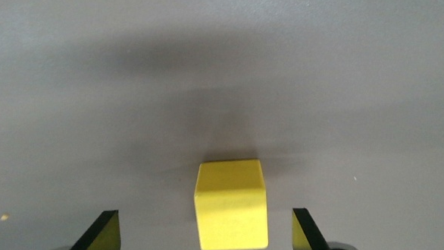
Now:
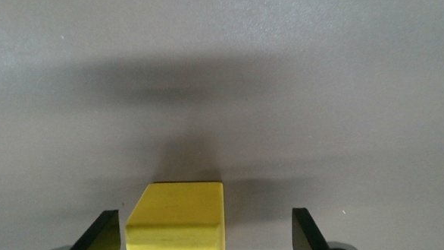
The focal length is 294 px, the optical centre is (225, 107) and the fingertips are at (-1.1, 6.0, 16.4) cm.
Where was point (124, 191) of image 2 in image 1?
[180, 171]
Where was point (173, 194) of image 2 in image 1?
[223, 170]
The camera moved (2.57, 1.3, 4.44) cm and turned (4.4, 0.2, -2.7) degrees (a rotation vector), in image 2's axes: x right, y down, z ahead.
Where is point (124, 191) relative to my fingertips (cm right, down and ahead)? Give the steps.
Match in image 1: (180, 171)
Lens distortion: small
With the camera's turn undone = (180, 171) rotated by (-4.4, -0.2, 2.7) degrees = (174, 193)
Disparity in x = 174 - 124 = 50 px
Pixels from centre = 174 - 225 = -51 px
Depth = (focal length * move right - pixels from centre * move ahead) / disparity = (294 * 2.57 - (-51) * 4.44) / 50 = (755.58 - (-226.44)) / 50 = 982.02 / 50 = 19.6 cm
Right of the camera = (x - centre x) * depth / focal length = (124 - 225) * 19.6 / 294 = -6.7 cm
Down from the camera = (y - centre y) * depth / focal length = (191 - 107) * 19.6 / 294 = 5.6 cm
Offset = (right, down, depth) - fingertips = (-6.7, 5.6, 19.6) - (-1.1, 6.0, 16.4) = (-5.6, -0.4, 3.2) cm
Between the fingers? no
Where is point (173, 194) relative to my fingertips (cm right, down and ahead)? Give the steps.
Match in image 1: (223, 170)
Lens distortion: small
With the camera's turn undone = (223, 170) rotated by (-4.4, -0.2, 2.7) degrees = (218, 194)
Disparity in x = 218 - 173 = 45 px
Pixels from centre = 218 - 225 = -7 px
Depth = (focal length * move right - pixels from centre * move ahead) / disparity = (294 * 2.57 - (-7) * 4.44) / 45 = (755.58 - (-31.08)) / 45 = 786.66 / 45 = 17.5 cm
Right of the camera = (x - centre x) * depth / focal length = (173 - 225) * 17.5 / 294 = -3.1 cm
Down from the camera = (y - centre y) * depth / focal length = (194 - 107) * 17.5 / 294 = 5.2 cm
Offset = (right, down, depth) - fingertips = (-3.1, 5.2, 17.5) - (-1.1, 6.0, 16.4) = (-2.0, -0.8, 1.1) cm
Between the fingers? maybe
